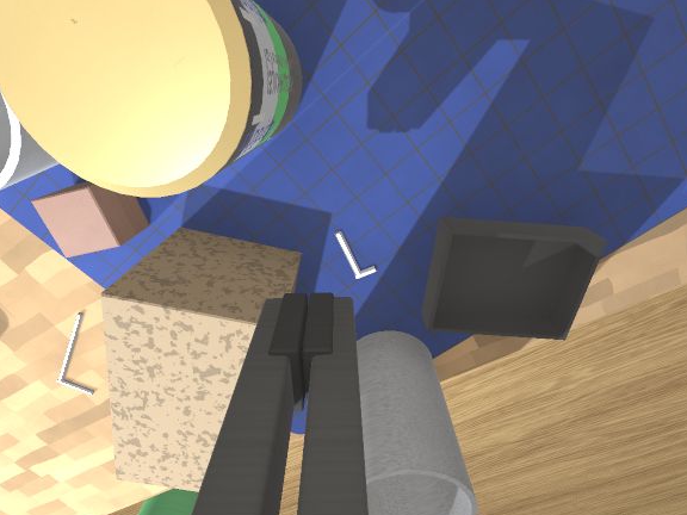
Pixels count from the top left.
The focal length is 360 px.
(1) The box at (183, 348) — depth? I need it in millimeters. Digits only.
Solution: 170
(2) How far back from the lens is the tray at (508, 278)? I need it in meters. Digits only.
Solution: 0.245
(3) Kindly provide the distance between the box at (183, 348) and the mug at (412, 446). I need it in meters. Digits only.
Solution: 0.123
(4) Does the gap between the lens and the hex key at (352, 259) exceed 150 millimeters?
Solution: Yes
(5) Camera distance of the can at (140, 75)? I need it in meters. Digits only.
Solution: 0.088
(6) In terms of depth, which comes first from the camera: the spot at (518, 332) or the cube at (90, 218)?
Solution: cube at (90, 218)
